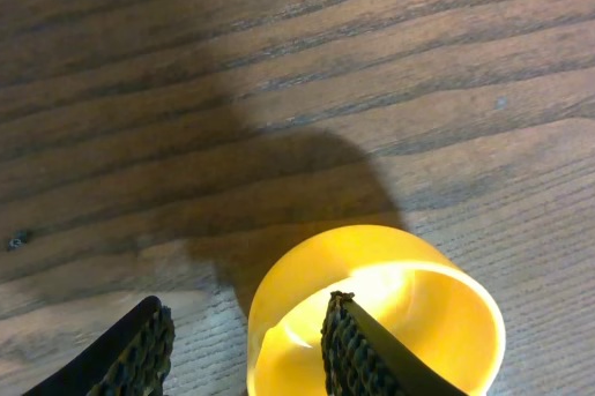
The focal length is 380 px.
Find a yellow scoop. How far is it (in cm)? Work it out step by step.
Pixel: (370, 261)
Edge pixels: (251, 310), (499, 310)
Size in pixels = 499 − 251 = 248 px
Physical size ≈ 6.1 cm
Depth = focal length × physical size ÷ size in pixels = 380 × 6.1 ÷ 248 = 9.3 cm
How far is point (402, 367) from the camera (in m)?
0.062
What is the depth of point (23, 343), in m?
0.112
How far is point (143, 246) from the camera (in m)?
0.110
